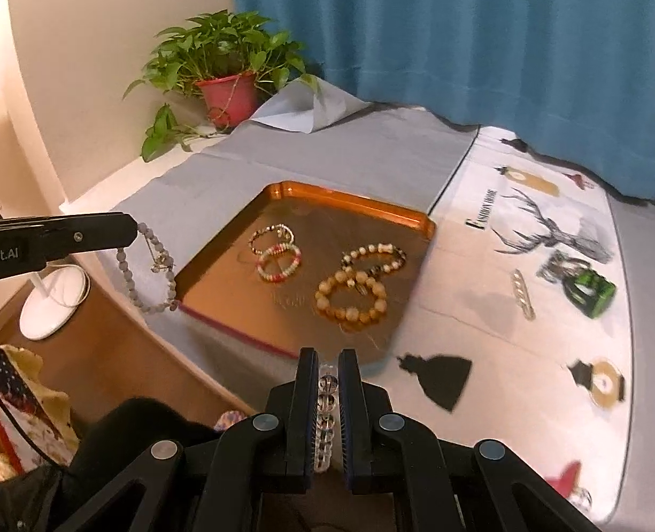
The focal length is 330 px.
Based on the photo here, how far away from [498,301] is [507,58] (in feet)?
1.830

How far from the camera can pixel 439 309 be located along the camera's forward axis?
0.325 metres

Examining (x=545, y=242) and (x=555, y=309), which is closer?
(x=555, y=309)

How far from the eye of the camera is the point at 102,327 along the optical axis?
0.968m

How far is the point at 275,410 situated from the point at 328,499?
0.698m

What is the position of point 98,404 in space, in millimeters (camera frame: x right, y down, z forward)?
(-698, 420, 760)

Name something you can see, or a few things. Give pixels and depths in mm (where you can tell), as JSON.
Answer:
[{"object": "potted plant", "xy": [228, 95], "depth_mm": 649}, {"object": "green bangle", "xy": [592, 291]}, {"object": "grey bead bracelet", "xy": [153, 277]}, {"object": "orange tray", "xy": [351, 202], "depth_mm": 459}, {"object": "clear bead bracelet", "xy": [327, 406]}]

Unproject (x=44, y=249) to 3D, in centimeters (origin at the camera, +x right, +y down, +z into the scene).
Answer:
(-12.0, -0.7, 10.1)

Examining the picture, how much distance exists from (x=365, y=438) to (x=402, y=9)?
31.36 inches

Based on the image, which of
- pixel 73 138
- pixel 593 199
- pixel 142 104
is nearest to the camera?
pixel 593 199

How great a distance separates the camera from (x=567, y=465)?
188 millimetres

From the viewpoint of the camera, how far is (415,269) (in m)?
0.367

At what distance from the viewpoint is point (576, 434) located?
8.10 inches

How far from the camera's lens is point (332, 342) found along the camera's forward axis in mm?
304

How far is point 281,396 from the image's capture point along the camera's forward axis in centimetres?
9.1

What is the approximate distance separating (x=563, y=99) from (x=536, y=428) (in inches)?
23.07

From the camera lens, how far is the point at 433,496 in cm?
5.2

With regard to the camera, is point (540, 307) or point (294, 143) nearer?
point (540, 307)
